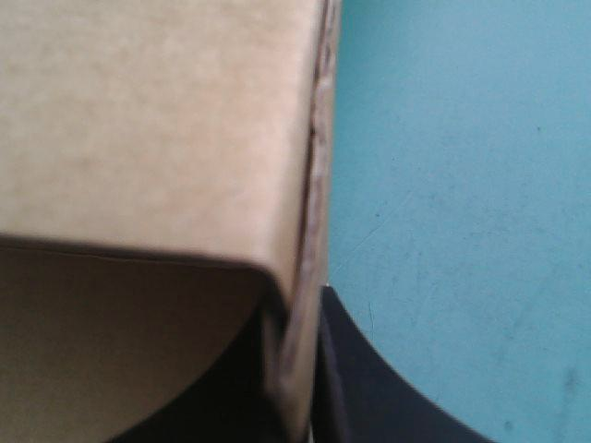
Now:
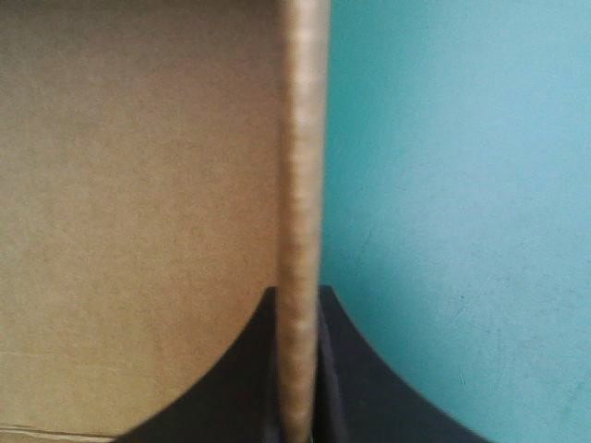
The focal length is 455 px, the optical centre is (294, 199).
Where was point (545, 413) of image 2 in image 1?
[475, 357]
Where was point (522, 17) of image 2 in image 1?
out of view
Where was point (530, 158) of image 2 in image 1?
[460, 77]
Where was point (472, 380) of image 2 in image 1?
[384, 314]
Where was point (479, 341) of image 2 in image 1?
[396, 266]
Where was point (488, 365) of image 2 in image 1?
[406, 296]
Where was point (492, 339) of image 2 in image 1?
[411, 264]
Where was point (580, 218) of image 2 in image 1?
[513, 138]
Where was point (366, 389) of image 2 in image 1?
on the gripper
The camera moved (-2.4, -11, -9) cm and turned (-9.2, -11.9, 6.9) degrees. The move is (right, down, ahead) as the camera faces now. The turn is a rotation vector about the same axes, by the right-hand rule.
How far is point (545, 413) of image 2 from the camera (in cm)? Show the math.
Same point in image 1: (475, 357)
Lens distortion: small
With the camera's turn undone = (475, 357) rotated by (9.2, 11.9, -6.9) degrees = (601, 262)
Shift in y = 262 - 413 = -151 px
Pixels from centre = 262 - 199 = 63 px
Depth = (focal length * move down - pixels from centre * move ahead) / shift = (455 * (-11) - 63 * (-9)) / (-151) = (-5005 - (-567)) / (-151) = -4438 / (-151) = 29.4 cm
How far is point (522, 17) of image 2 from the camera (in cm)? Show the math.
Same point in image 1: out of view, so can't triangulate
Depth by eye: about 37.7 cm
